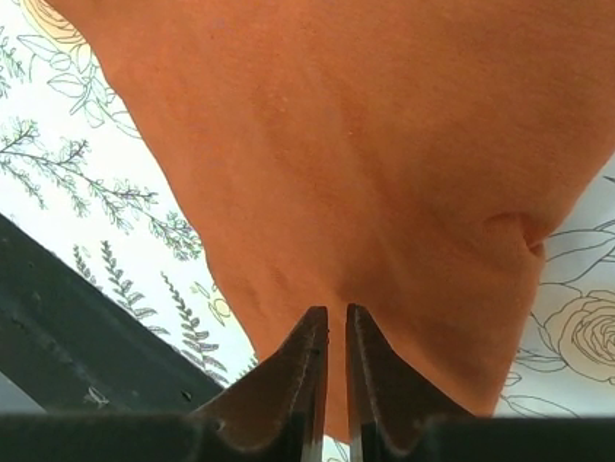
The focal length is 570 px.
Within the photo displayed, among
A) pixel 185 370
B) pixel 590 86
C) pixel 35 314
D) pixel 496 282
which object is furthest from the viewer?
pixel 35 314

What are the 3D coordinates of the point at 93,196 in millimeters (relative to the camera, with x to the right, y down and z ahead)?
(-78, -13, 216)

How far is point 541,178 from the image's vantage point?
0.120 m

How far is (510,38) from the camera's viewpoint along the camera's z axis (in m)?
0.112

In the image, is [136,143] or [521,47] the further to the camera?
[136,143]

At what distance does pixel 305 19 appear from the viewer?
13.6 centimetres

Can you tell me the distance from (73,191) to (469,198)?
0.156 metres

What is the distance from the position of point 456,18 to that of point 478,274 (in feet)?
0.189

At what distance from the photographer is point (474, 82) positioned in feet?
0.393

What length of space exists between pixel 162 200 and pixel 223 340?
56mm

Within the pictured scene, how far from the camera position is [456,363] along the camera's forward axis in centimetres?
14.8

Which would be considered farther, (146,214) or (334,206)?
(146,214)

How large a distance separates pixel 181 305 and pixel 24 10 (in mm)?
112

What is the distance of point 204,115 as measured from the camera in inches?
6.50

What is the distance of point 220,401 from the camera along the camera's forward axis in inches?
3.37

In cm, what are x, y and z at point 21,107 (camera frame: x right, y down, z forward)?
(-10.5, -4.5, 21.6)

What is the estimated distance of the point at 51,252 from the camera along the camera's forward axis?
250 mm

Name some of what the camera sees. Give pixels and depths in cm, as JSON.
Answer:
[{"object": "orange cloth", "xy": [356, 79], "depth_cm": 13.5}]
